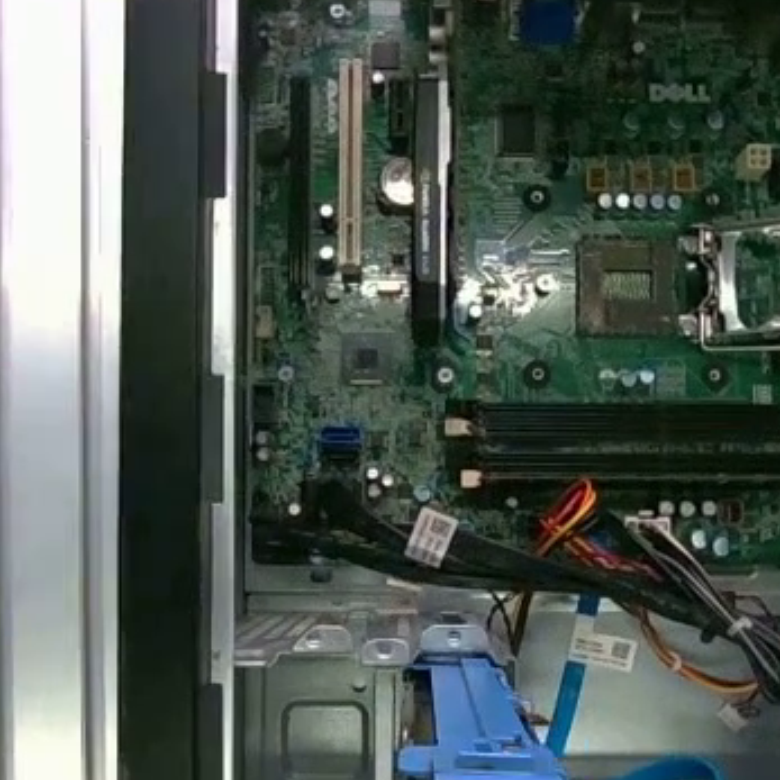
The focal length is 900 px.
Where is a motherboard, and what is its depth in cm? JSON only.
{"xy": [484, 174], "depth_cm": 37.9}
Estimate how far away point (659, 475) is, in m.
0.368
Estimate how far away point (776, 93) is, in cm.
38.0
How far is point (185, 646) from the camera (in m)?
0.214
